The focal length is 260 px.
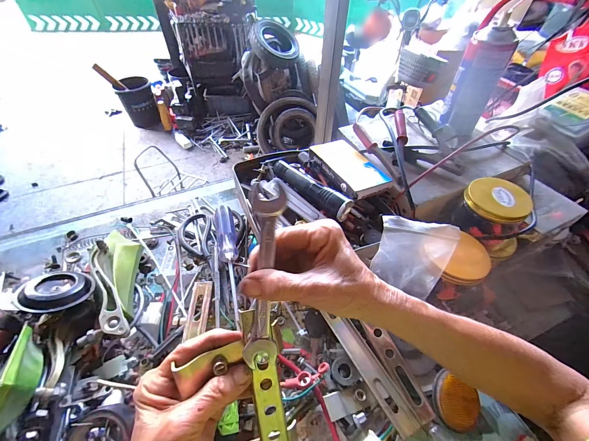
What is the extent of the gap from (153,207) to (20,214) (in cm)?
201.7

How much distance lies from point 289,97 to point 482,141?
1.841 meters

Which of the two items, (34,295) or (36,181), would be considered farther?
(36,181)

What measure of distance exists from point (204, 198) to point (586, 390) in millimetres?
527

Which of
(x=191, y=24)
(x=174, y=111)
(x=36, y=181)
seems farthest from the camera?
(x=174, y=111)

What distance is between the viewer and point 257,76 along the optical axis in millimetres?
2148

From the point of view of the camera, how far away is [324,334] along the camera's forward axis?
326 mm

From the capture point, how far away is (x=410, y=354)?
0.974 feet

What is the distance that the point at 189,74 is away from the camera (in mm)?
2372

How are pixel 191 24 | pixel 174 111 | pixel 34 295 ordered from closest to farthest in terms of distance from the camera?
pixel 34 295 → pixel 191 24 → pixel 174 111

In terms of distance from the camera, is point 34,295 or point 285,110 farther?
point 285,110

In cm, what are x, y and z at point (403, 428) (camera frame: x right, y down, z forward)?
(10.7, 20.5, 25.7)

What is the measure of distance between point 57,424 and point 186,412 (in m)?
0.157

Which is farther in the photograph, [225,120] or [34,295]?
[225,120]

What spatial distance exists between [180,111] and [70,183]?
1.068 metres

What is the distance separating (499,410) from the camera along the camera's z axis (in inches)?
11.34

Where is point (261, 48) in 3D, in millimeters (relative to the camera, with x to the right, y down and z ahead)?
(-265, -1379, 2092)

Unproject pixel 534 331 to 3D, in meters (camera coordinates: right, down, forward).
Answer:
(0.429, 0.199, 0.469)

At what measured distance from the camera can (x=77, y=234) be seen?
1.367 ft

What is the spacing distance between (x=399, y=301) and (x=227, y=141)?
2.400 m

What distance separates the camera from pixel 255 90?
2200 millimetres

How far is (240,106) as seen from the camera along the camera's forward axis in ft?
8.194

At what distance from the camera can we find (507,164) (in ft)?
1.488
